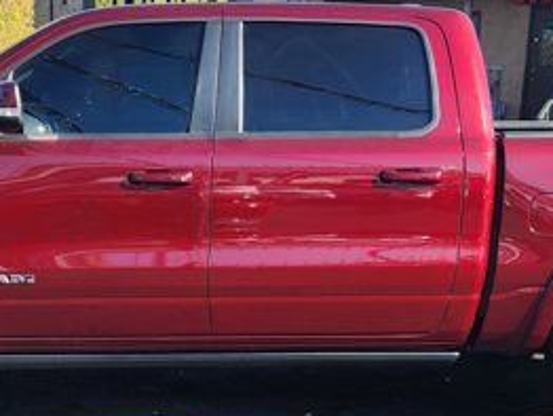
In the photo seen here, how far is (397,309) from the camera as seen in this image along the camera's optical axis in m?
4.02

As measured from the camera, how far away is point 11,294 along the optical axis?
386cm

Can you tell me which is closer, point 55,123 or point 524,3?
point 55,123

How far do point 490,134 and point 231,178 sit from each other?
1.13 m

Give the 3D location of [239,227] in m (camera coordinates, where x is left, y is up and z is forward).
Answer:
(0.16, -0.08, 3.86)

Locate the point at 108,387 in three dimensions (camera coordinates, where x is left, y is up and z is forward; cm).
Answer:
(92, -98, 496)

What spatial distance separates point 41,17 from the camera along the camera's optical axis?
2415cm

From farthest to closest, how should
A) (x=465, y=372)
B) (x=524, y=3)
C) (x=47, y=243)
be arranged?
(x=524, y=3)
(x=465, y=372)
(x=47, y=243)

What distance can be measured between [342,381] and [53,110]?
232 centimetres

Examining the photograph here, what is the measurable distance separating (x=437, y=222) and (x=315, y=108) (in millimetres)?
712

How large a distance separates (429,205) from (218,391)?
1720 mm

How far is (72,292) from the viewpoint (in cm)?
387

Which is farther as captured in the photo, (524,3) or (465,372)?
(524,3)

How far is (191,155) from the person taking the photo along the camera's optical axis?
384 centimetres

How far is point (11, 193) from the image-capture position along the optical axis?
12.4 feet

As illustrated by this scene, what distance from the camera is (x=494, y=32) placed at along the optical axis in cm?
1562

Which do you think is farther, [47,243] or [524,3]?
[524,3]

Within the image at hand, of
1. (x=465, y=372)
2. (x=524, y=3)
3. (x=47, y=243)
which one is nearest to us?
(x=47, y=243)

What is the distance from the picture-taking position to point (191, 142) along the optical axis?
3.87 metres

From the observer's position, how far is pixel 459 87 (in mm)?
4051

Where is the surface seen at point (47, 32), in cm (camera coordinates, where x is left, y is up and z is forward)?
(98, 74, 395)

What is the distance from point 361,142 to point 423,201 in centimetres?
36

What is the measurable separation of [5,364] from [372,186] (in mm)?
1769
